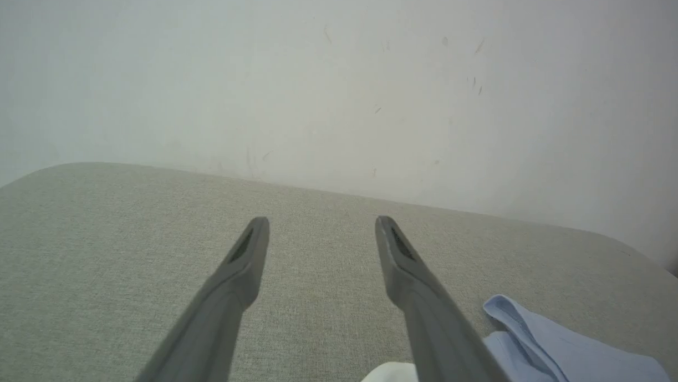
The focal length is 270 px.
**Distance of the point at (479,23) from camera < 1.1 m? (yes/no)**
yes

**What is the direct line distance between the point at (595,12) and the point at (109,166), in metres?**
about 0.848 m

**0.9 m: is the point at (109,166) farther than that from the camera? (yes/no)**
no

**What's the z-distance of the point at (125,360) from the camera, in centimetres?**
about 16.9 cm

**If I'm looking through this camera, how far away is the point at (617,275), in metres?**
about 0.386 m

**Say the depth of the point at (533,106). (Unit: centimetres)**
about 53.5 cm

